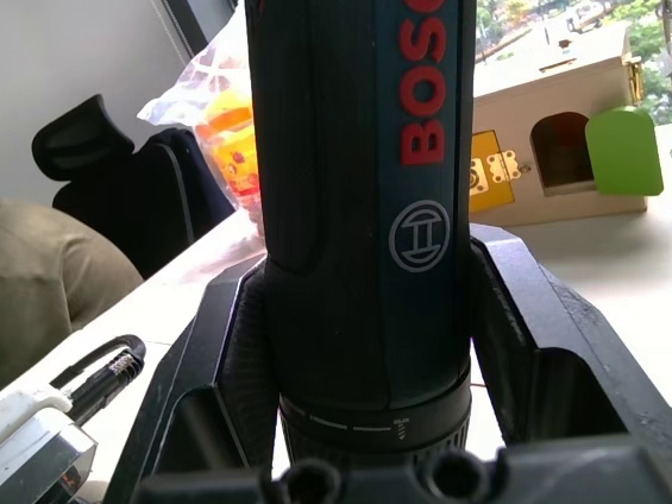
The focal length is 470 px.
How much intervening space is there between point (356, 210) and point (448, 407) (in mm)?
41

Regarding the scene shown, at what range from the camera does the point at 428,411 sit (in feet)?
0.264

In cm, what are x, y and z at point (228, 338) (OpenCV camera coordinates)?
(-1.6, 1.3, 6.8)

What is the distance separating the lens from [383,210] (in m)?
0.065

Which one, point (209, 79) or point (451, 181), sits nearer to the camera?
point (451, 181)

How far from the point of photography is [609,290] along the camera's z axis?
31.5 centimetres

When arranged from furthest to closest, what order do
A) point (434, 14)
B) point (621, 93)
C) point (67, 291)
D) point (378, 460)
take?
point (67, 291)
point (621, 93)
point (378, 460)
point (434, 14)

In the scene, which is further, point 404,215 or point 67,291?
point 67,291

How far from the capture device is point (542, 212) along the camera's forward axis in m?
0.411

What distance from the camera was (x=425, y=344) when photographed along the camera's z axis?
2.98 inches

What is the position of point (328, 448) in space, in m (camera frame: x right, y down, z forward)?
(-0.001, 0.035, 0.083)

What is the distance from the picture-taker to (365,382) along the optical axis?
76mm

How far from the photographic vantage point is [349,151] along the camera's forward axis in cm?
6.2

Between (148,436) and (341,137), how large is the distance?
0.150ft

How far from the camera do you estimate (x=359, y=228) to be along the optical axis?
0.066 meters

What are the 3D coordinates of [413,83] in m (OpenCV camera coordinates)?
(0.010, -0.022, 0.061)

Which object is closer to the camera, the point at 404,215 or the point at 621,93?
the point at 404,215

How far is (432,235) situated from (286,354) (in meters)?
0.033

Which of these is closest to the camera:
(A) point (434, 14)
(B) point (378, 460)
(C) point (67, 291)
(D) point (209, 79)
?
(A) point (434, 14)

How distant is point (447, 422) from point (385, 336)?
2.3cm

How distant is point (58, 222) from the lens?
3.012 ft

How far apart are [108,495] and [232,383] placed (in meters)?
0.019

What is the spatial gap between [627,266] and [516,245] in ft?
1.012
